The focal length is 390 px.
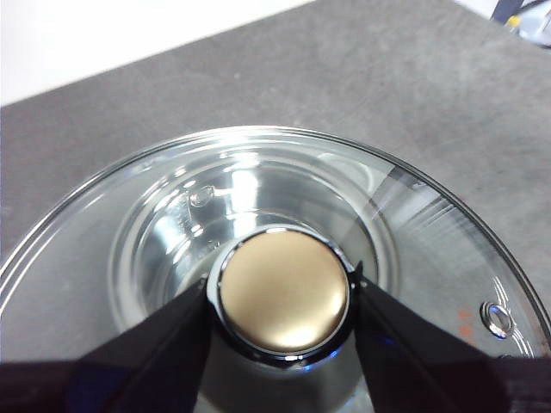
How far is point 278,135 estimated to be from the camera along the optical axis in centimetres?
20.8

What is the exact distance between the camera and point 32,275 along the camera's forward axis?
0.173 m

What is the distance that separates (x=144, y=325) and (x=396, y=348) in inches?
2.32

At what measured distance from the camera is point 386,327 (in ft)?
0.305

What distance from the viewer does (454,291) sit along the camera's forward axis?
18.1 cm

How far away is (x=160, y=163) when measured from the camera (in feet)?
0.648

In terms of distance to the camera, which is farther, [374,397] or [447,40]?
[447,40]

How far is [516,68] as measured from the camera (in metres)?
0.739

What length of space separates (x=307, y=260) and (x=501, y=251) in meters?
0.115

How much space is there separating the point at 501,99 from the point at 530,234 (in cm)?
28.4

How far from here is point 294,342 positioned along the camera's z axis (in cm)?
9.8

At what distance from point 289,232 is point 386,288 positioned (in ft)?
0.298

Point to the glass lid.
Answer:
(112, 257)

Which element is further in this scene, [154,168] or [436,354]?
[154,168]

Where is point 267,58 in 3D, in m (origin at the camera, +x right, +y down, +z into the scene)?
(-0.027, -0.277, 0.727)

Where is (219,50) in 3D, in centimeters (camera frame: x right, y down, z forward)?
(-11.6, -29.5, 73.7)

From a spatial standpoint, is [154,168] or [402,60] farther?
[402,60]

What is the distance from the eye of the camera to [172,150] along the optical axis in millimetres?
200
